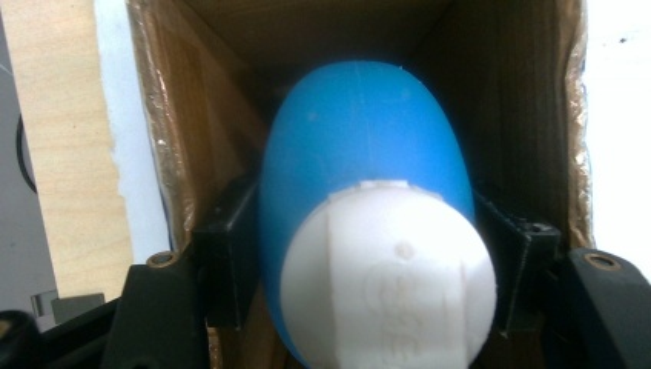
Estimate the camera's range to pixel column 558, row 66. In mm, please. Number only. 75
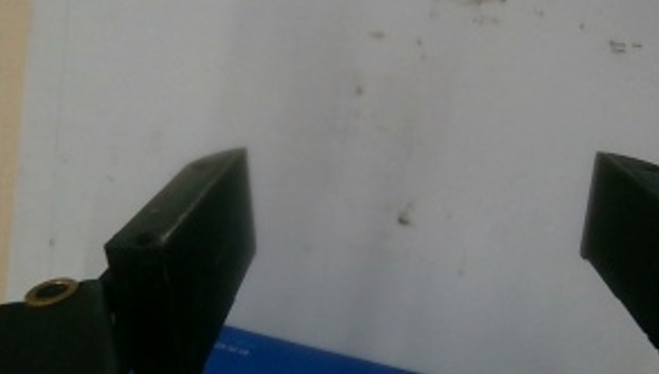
Estimate the camera's range to the white sheet @ column 345, row 64. In mm, please. Number only. 267
